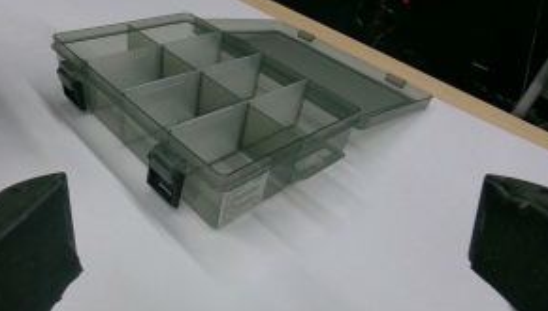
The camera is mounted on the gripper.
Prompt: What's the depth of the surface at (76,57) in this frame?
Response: Approximately 27.0 cm.

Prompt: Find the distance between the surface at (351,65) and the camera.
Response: Approximately 44.1 cm.

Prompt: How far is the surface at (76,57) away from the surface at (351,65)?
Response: Approximately 27.7 cm.

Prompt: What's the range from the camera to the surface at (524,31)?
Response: Approximately 169.3 cm.

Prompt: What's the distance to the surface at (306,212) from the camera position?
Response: Approximately 25.6 cm.

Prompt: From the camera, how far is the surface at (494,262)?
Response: Approximately 8.7 cm.

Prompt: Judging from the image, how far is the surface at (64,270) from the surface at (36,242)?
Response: Approximately 1.4 cm.

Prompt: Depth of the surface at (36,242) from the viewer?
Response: Approximately 6.8 cm.

